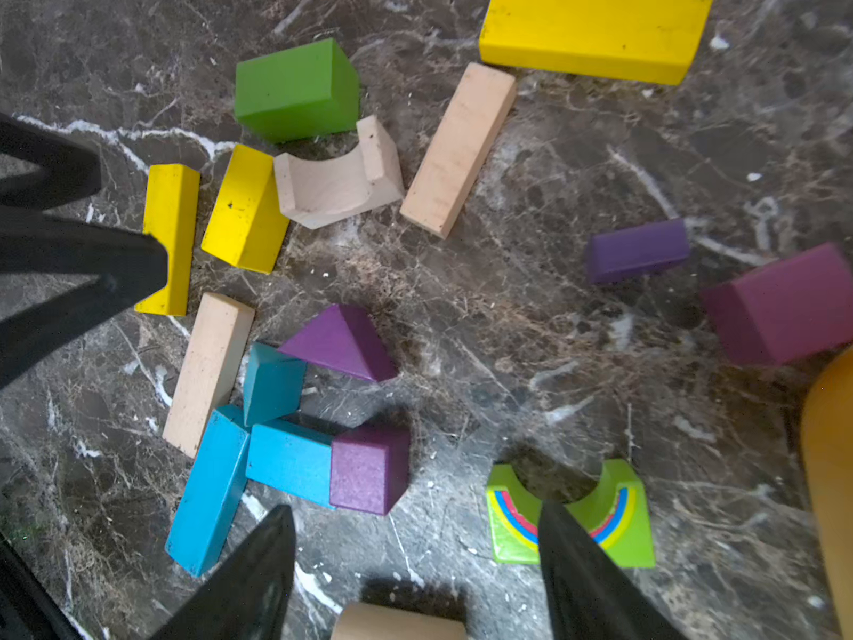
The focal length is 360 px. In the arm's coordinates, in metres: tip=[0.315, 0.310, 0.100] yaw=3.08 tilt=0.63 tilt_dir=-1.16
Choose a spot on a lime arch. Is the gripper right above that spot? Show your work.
Lime arch: at (509, 527)
Spot straight below the gripper: (472, 443)
Offset right in the image ≈ 0.019 m
Offset up in the image ≈ -0.023 m
Image right, in the arm's axes = (cos(yaw), sin(yaw)) = (cos(3.08), sin(3.08)) = (-0.998, 0.062)
Image up, in the arm's axes = (-sin(yaw), cos(yaw)) = (-0.062, -0.998)
Move = offset right * image right + offset up * image up = 0.019 * (-0.998, 0.062) + (-0.023) * (-0.062, -0.998) = (-0.018, 0.024) m
Target = tip + move = (0.315, 0.310) + (-0.018, 0.024) = (0.297, 0.334) m
Distance to move = sqrt((-0.018)^2 + 0.024^2) = 0.030 m
Lined up (within 0.02 m)? 0.030 >= 0.02, so no
